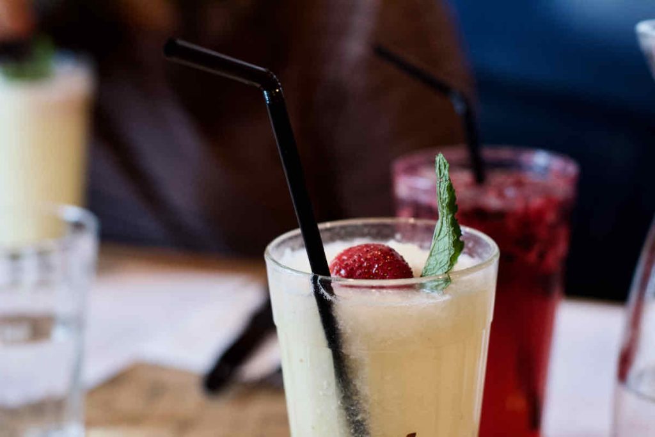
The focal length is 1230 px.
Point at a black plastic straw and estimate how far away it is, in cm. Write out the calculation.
Pixel: (455, 100)
Endpoints: (380, 45), (483, 182)
Size in pixels = √((483 - 380)² + (182 - 45)²) = 171 px
Actual size ≈ 8.2 cm
Depth = focal length · actual size / size in pixels = 1230 · 8.2 / 171 = 59.0 cm
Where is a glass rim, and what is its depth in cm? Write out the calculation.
Pixel: (384, 281)
Endpoints: (264, 252), (497, 256)
Size in pixels = √((497 - 264)² + (256 - 252)²) = 233 px
Actual size ≈ 8.3 cm
Depth = focal length · actual size / size in pixels = 1230 · 8.3 / 233 = 43.8 cm
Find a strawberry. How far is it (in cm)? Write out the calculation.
Pixel: (370, 263)
Endpoints: (330, 263), (409, 265)
Size in pixels = √((409 - 330)² + (265 - 263)²) = 79 px
Actual size ≈ 2.8 cm
Depth = focal length · actual size / size in pixels = 1230 · 2.8 / 79 = 43.6 cm
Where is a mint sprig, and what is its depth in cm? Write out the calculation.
Pixel: (444, 229)
Endpoints: (441, 290), (445, 158)
Size in pixels = √((445 - 441)² + (290 - 158)²) = 132 px
Actual size ≈ 4.6 cm
Depth = focal length · actual size / size in pixels = 1230 · 4.6 / 132 = 42.9 cm
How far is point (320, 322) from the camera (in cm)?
43.1
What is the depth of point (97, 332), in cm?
74.3
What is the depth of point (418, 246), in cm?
47.6
